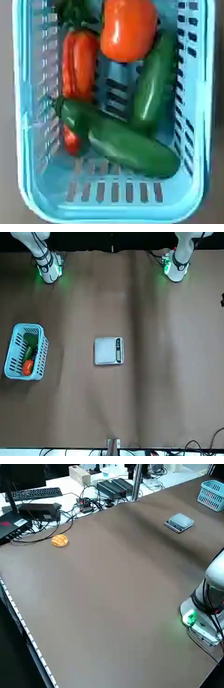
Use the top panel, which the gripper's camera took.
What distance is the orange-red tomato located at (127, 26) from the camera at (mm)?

492mm

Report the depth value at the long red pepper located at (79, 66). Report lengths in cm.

54.0cm

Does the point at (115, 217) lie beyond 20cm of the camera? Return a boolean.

true

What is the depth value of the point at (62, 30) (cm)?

55.6cm

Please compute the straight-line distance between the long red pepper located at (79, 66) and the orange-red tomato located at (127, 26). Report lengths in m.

0.086m

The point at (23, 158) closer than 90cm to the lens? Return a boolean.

true

